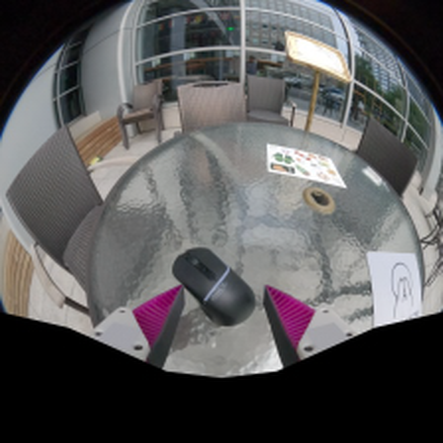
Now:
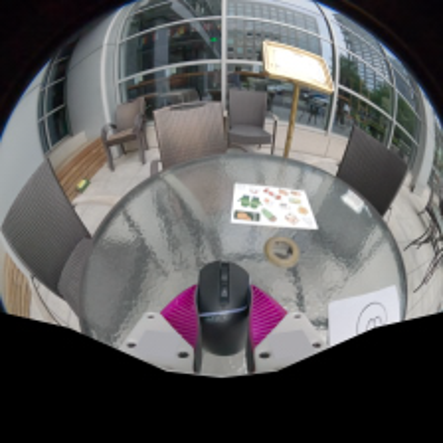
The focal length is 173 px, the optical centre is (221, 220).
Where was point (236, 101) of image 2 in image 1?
[255, 86]
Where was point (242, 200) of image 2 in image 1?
[276, 156]
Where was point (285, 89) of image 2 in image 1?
[301, 82]
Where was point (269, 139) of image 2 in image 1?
[287, 124]
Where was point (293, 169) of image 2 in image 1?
[316, 142]
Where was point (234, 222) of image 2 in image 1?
[271, 171]
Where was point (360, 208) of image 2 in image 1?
[379, 183]
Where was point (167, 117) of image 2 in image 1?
[190, 93]
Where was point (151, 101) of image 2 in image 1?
[168, 84]
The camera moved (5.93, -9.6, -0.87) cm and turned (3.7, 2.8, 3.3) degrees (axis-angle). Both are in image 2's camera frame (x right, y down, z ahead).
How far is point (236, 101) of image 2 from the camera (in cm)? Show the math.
Same point in image 1: (255, 86)
Lens distortion: too large to triangulate
Depth by eye ≈ 186.0 cm
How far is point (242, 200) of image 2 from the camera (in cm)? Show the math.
Same point in image 1: (276, 156)
Lens distortion: too large to triangulate
Depth by eye ≈ 44.6 cm
